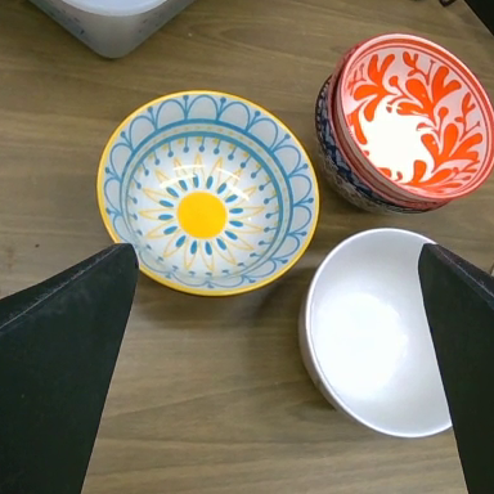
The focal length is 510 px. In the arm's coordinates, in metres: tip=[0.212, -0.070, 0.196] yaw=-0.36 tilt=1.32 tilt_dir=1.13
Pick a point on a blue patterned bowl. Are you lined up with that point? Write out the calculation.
Blue patterned bowl: pixel (207, 184)
Where the gripper would land if it went straight down: (197, 344)
Error right in the picture ≈ -0.005 m
Error up in the picture ≈ 0.095 m
Picture right, in the arm's axes = (cos(yaw), sin(yaw)) = (cos(-0.36), sin(-0.36)) = (0.936, -0.352)
Picture up, in the arm's axes = (-sin(yaw), cos(yaw)) = (0.352, 0.936)
Move = error right · picture right + error up · picture up = -0.005 · (0.936, -0.352) + 0.095 · (0.352, 0.936) = (0.029, 0.091) m
Goal = tip + move = (0.212, -0.070) + (0.029, 0.091) = (0.241, 0.021) m
Length of the move = √(0.029² + 0.091²) = 0.096 m
Lined up (within 0.02 m)? 0.096 ≥ 0.02, so no
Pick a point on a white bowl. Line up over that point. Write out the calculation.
White bowl: pixel (367, 347)
Where the gripper would land if it went straight down: (197, 344)
Error right in the picture ≈ 0.108 m
Error up in the picture ≈ 0.000 m
Picture right, in the arm's axes = (cos(yaw), sin(yaw)) = (cos(-0.36), sin(-0.36)) = (0.936, -0.352)
Picture up, in the arm's axes = (-sin(yaw), cos(yaw)) = (0.352, 0.936)
Move = error right · picture right + error up · picture up = 0.108 · (0.936, -0.352) + 0.000 · (0.352, 0.936) = (0.101, -0.038) m
Goal = tip + move = (0.212, -0.070) + (0.101, -0.038) = (0.313, -0.108) m
Length of the move = √(0.101² + (-0.038)²) = 0.108 m
Lined up before moving (within 0.02 m)? 0.108 ≥ 0.02, so no
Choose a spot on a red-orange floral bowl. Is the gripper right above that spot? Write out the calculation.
Red-orange floral bowl: pixel (418, 122)
Where the gripper would land if it went straight down: (197, 344)
Error right in the picture ≈ 0.139 m
Error up in the picture ≈ 0.153 m
Picture right, in the arm's axes = (cos(yaw), sin(yaw)) = (cos(-0.36), sin(-0.36)) = (0.936, -0.352)
Picture up, in the arm's axes = (-sin(yaw), cos(yaw)) = (0.352, 0.936)
Move = error right · picture right + error up · picture up = 0.139 · (0.936, -0.352) + 0.153 · (0.352, 0.936) = (0.184, 0.094) m
Goal = tip + move = (0.212, -0.070) + (0.184, 0.094) = (0.396, 0.024) m
Length of the move = √(0.184² + 0.094²) = 0.207 m
Lined up (within 0.02 m)? 0.207 ≥ 0.02, so no
